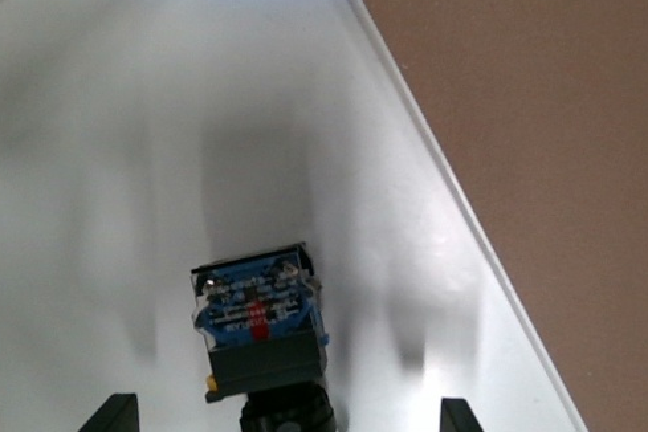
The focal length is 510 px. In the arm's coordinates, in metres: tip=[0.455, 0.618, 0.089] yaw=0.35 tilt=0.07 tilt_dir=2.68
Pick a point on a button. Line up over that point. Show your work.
Button: pixel (273, 359)
Going straight down, the gripper lands at: (294, 410)
Error right in the picture ~ -0.004 m
Error up in the picture ~ 0.022 m
Picture right, in the arm's axes = (cos(yaw), sin(yaw)) = (cos(0.35), sin(0.35)) = (0.939, 0.343)
Picture up, in the arm's axes = (-sin(yaw), cos(yaw)) = (-0.343, 0.939)
Move = error right * picture right + error up * picture up = -0.004 * (0.939, 0.343) + 0.022 * (-0.343, 0.939) = (-0.011, 0.019) m
Target = tip + move = (0.455, 0.618) + (-0.011, 0.019) = (0.444, 0.637) m
Distance to move = sqrt((-0.011)**2 + 0.019**2) = 0.022 m
Lined up already (within 0.02 m)? 0.022 >= 0.02, so no
